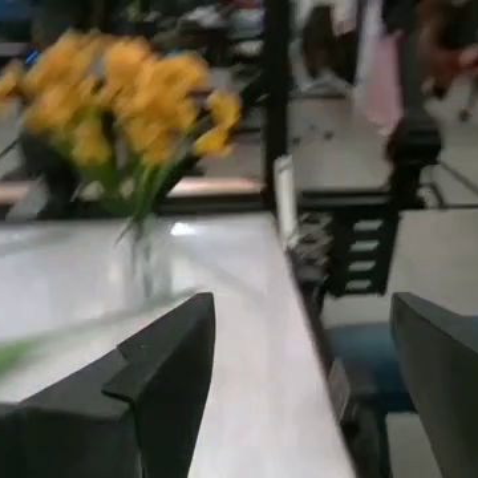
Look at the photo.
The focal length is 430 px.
claw tip to the yellow flowers at (108, 98) distance (centimetres) = 38.7
